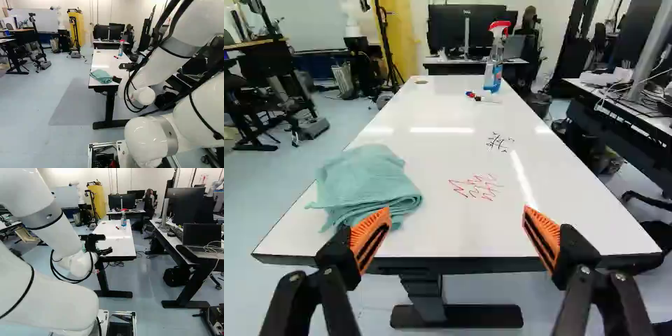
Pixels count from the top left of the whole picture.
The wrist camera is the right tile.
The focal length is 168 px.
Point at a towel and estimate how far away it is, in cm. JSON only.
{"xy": [367, 183], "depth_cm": 27.6}
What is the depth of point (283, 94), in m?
2.159
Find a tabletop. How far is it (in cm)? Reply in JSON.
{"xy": [434, 157], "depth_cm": 39.3}
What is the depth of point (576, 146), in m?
1.332
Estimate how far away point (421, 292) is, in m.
0.423
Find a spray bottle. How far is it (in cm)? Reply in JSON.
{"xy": [495, 57], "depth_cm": 73.9}
